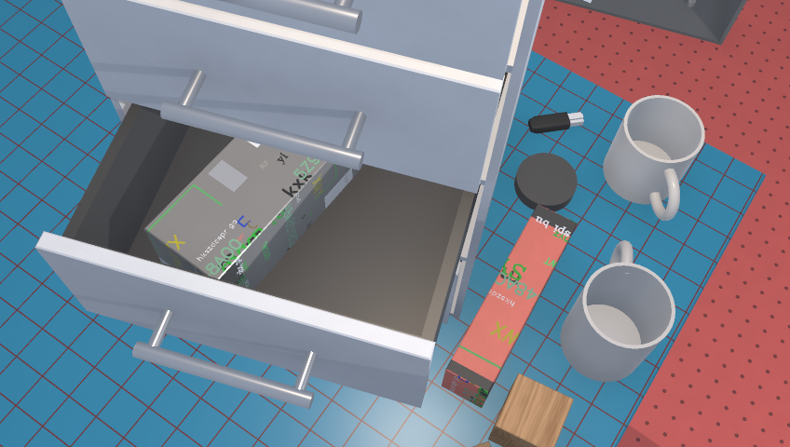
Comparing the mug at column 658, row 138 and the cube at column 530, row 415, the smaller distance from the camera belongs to the cube.
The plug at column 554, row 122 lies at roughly 0.849 metres from the camera.
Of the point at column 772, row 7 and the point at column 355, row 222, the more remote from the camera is the point at column 772, row 7.
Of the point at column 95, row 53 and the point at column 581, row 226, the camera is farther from the point at column 581, row 226.
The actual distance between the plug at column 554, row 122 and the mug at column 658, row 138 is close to 0.102 metres.
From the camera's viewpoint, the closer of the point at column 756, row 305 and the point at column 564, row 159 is the point at column 564, row 159.
